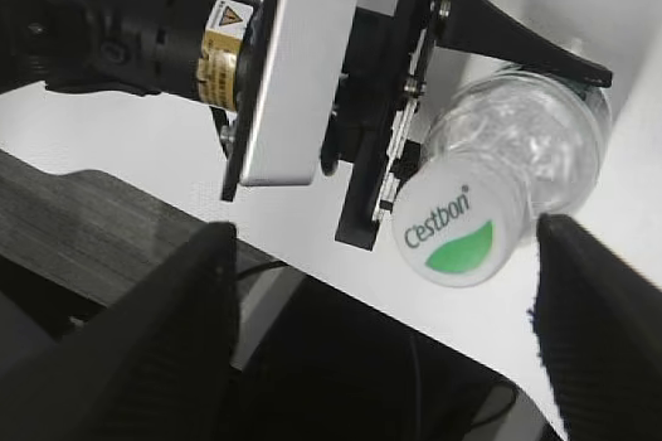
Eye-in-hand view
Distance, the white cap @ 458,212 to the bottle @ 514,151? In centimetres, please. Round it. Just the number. 5
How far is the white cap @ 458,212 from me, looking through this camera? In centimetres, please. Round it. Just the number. 15
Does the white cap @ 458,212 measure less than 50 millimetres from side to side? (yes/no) yes
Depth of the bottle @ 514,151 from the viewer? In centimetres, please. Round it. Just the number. 19
